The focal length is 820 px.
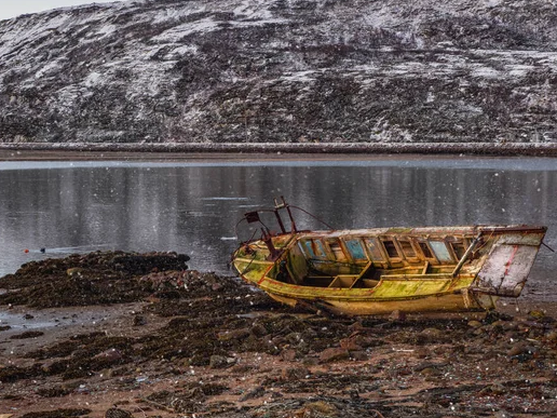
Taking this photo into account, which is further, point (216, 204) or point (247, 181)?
point (247, 181)

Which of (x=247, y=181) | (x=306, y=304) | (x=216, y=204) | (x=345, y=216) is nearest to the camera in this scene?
(x=306, y=304)

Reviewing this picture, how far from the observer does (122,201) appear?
1922 inches

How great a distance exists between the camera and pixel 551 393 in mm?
12167

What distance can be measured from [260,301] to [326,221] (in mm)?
16495

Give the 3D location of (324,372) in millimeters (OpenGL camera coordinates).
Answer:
(791, -2810, -14243)

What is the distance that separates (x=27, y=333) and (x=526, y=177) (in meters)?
53.4

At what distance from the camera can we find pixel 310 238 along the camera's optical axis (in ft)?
71.3

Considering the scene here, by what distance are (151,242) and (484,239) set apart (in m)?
17.0

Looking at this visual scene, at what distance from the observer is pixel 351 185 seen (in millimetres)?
58659

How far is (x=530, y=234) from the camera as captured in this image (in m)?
17.6

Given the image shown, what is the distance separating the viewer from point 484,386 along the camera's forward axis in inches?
502

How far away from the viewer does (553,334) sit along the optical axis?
15870mm

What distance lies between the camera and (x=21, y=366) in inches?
621

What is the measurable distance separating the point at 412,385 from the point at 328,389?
133 centimetres

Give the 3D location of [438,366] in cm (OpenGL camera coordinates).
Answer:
(272, -267, -1404)

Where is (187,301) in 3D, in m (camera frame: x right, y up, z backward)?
(-2.37, -2.41, -21.44)

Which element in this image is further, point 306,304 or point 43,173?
point 43,173

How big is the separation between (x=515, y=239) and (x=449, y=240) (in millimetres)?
1946

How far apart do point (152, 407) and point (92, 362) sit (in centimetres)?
344

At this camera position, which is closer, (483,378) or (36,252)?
(483,378)

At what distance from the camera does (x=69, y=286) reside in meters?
22.4

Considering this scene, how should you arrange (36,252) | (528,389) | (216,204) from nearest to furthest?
(528,389) → (36,252) → (216,204)
